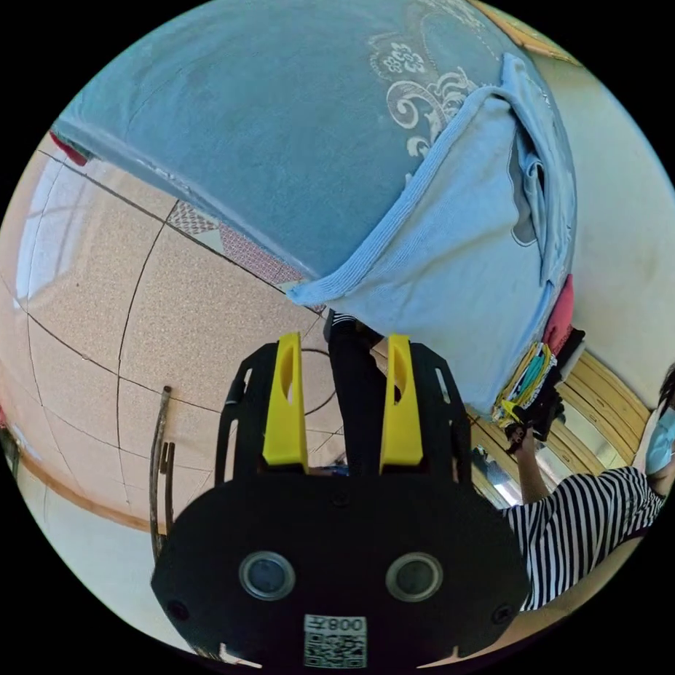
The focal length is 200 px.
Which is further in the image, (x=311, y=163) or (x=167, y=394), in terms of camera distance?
(x=167, y=394)

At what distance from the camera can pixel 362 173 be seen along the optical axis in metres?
0.10

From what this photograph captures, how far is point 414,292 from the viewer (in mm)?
181

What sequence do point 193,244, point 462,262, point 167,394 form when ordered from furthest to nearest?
1. point 167,394
2. point 193,244
3. point 462,262

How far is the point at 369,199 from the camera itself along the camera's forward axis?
4.42 inches

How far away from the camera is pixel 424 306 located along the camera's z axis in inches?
7.65

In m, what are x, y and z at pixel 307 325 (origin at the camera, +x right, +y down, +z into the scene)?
(-0.112, -0.046, 0.757)

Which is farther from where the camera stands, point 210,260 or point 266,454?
point 210,260

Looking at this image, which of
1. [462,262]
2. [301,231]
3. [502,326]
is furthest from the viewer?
[502,326]

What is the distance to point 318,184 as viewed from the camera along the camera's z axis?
98 millimetres

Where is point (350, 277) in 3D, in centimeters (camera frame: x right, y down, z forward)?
(0.9, -4.3, 14.3)

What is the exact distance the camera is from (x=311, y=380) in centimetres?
89.0

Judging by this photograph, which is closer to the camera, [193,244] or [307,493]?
[307,493]

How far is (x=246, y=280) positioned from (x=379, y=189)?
0.56 m

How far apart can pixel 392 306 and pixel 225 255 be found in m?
0.54

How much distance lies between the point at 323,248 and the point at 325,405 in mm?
969

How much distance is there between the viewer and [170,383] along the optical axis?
0.61 m

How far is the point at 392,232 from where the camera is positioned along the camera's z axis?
0.423 feet

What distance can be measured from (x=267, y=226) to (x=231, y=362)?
0.69 m

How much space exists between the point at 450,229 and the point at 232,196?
0.17 m

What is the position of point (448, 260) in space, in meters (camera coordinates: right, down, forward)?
(0.105, -0.074, 0.170)

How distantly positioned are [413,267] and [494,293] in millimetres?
189

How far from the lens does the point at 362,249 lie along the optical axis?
0.13 m
